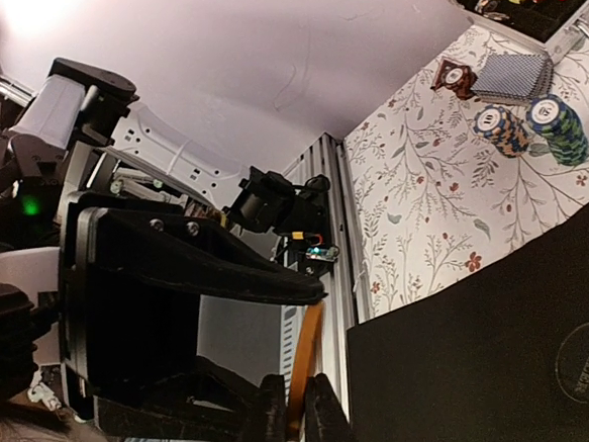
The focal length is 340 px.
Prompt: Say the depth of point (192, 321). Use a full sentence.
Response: In this image, the depth of point (192, 321) is roughly 15.4 cm.

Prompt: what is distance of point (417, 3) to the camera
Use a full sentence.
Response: Point (417, 3) appears at a camera distance of 47.4 cm.

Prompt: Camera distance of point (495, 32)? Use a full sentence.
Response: The distance between the lens and point (495, 32) is 38.1 cm.

